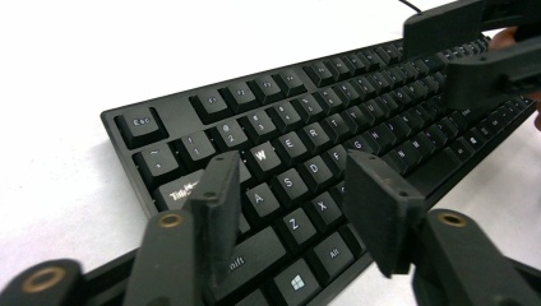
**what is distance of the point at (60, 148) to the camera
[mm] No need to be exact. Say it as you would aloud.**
one hundred thirty-three millimetres

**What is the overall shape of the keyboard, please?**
Rectangular

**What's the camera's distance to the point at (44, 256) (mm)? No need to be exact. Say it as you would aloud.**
one hundred ten millimetres

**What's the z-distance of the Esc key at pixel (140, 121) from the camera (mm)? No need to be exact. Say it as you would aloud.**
one hundred thirty millimetres

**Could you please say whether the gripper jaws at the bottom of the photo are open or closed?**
The gripper jaws are open, with a gap between them.

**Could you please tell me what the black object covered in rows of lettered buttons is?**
A computer keyboard

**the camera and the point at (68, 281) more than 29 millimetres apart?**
yes

